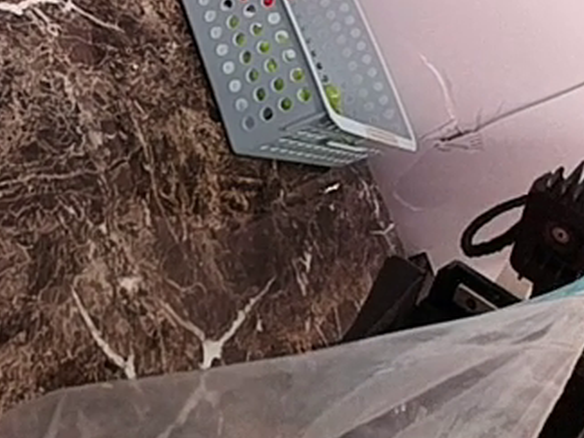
> Say the depth of the point at (235, 314). Reply in plain English.
Approximately 36.9 cm.
> Tell me the distance from the viewpoint to the point at (229, 348). Reply in plain English.
35.2 cm.
> What is the distance between the camera and the point at (137, 38)? Reply in plain English.
It's about 38.5 cm away.
> Nearer to camera: the point at (222, 305), or the point at (491, 35)? Reply in plain English.
The point at (222, 305) is closer.
> Which one's further back, the point at (438, 40) or the point at (278, 182)? Reply in plain English.
The point at (438, 40).
> what's the real distance the point at (278, 182) to the point at (137, 38)
Reply in plain English.
Roughly 16.0 cm.
> I'm wondering how far the point at (491, 35) is from the point at (438, 40). Reply in plain English.
Straight line: 6.4 cm.
